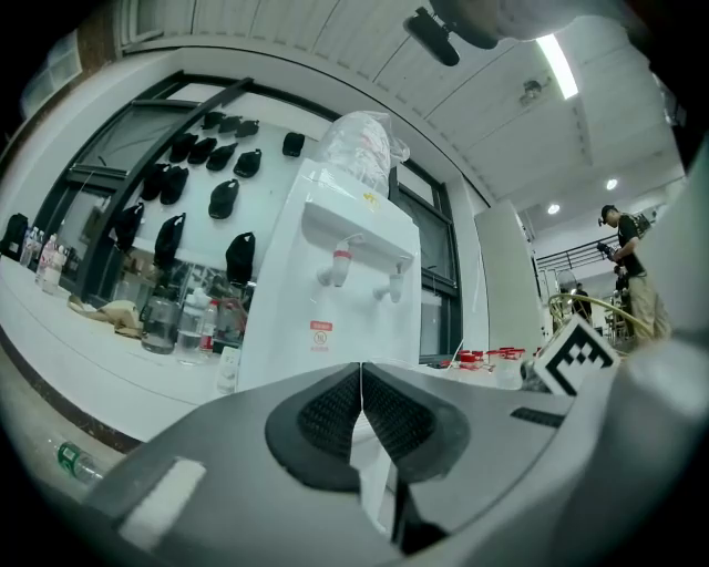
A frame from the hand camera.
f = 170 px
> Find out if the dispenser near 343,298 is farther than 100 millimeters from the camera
Yes.
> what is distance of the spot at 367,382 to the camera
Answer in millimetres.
About 98 millimeters.
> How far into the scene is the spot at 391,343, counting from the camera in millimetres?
About 299 millimeters from the camera.
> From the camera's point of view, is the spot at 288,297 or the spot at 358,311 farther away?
The spot at 358,311 is farther.
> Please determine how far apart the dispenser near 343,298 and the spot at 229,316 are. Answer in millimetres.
Roughly 851 millimeters in a straight line.
